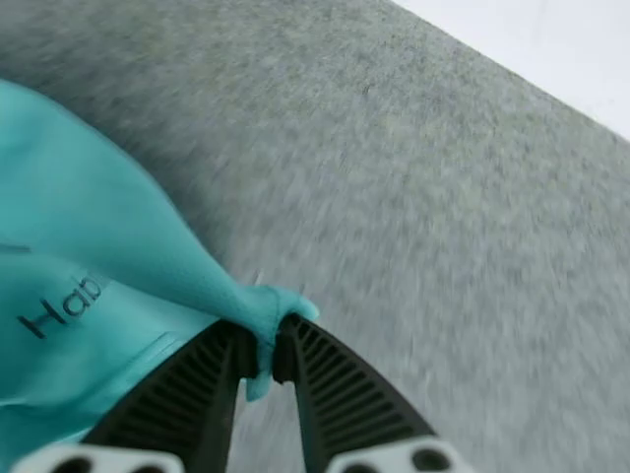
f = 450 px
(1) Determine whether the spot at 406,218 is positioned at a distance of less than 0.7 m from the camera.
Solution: Yep.
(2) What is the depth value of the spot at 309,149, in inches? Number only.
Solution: 12.6
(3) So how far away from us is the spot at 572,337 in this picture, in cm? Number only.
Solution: 31.4
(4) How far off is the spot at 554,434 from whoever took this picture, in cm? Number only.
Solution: 29.0
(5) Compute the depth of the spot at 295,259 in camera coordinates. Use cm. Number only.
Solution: 29.3
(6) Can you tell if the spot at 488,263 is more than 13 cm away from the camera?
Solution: Yep.
